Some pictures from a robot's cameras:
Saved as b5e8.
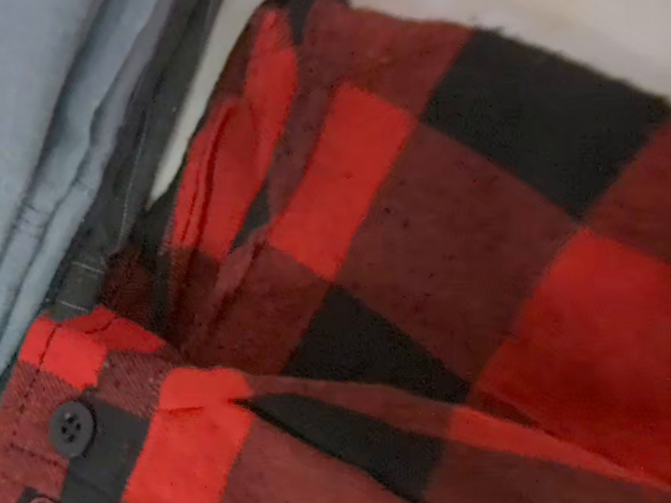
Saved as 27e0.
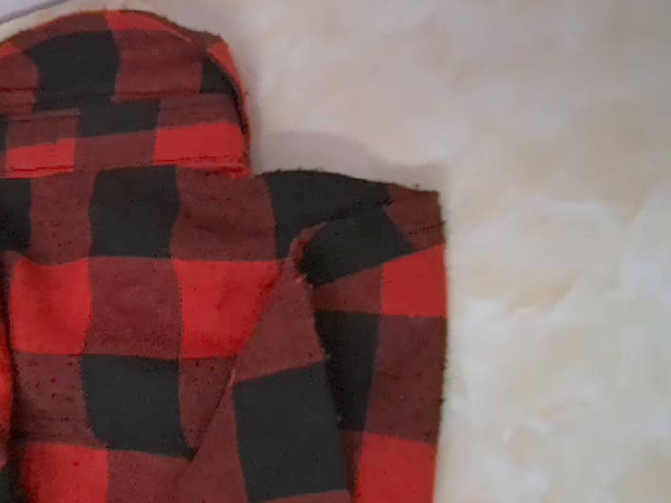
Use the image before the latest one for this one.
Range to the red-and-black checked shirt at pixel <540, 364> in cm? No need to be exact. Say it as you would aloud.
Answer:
fifteen centimetres
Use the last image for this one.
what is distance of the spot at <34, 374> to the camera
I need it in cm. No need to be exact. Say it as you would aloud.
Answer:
twenty-four centimetres
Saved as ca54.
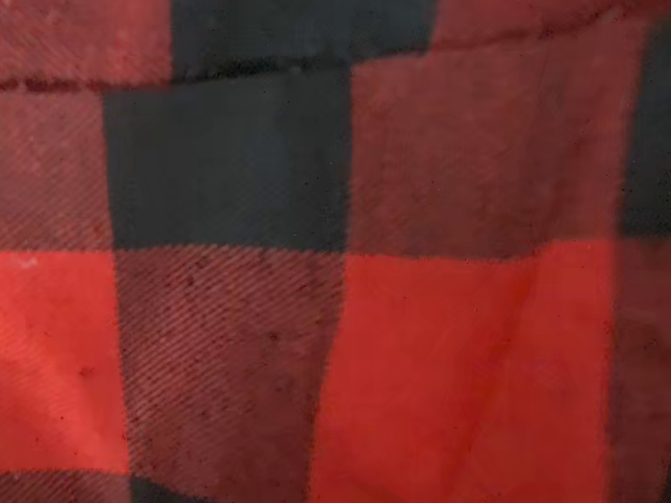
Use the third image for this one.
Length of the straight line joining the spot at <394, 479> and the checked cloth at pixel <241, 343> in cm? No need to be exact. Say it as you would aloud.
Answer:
three centimetres
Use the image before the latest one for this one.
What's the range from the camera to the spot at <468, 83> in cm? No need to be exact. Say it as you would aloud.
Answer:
twenty-four centimetres
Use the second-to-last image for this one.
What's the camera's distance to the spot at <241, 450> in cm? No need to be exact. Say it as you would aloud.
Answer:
twenty-two centimetres
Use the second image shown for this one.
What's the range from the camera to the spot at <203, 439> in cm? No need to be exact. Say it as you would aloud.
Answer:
twenty-two centimetres
